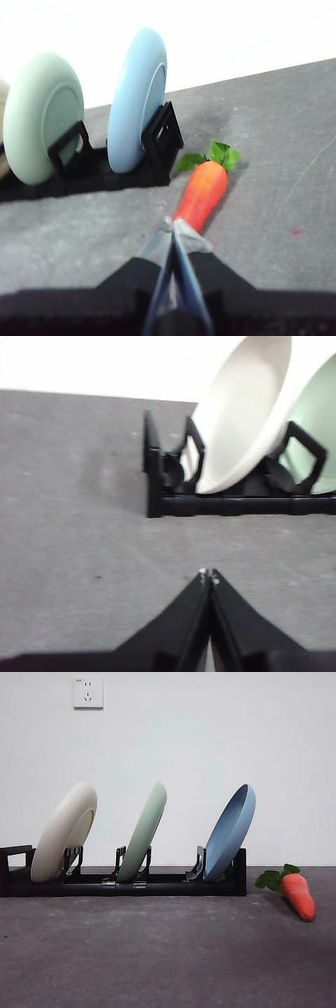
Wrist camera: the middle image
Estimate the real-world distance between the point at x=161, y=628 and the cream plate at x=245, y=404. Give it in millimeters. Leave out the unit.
366
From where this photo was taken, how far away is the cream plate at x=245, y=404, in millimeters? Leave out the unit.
413
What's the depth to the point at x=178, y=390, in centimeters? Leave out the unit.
74.3
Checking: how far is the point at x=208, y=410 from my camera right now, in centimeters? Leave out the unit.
47.6
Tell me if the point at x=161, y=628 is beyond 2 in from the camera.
Yep.
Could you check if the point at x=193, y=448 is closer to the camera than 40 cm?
Nope.
